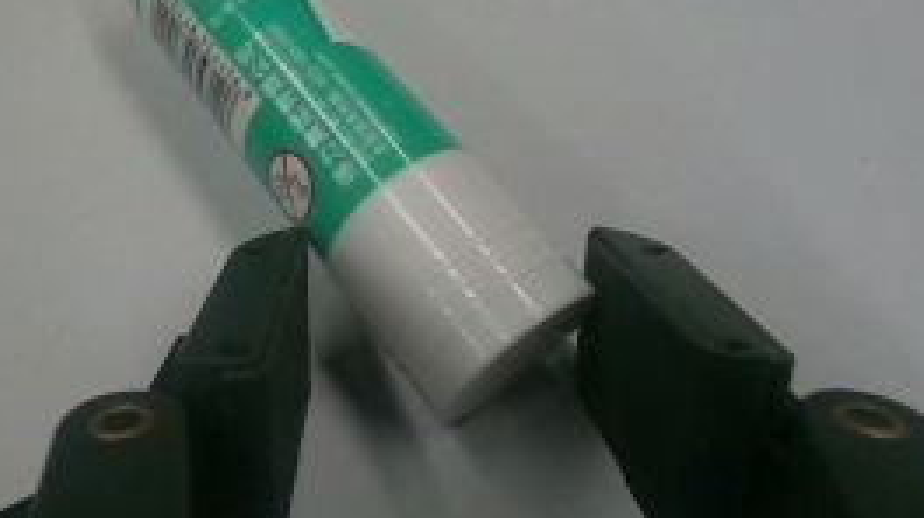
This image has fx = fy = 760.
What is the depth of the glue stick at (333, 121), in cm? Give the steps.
Real span ≈ 2.0 cm
Opposite edges: (267, 183), (390, 69)
Span in pixels = sqrt((390 - 267)^2 + (183 - 69)^2) = 168 px
Distance from the camera = focal length * real span / span in pixels = 760 * 2.0 / 168 = 9.0 cm
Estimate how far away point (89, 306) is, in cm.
11.3
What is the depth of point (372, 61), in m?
0.094
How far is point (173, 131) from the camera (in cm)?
12.8
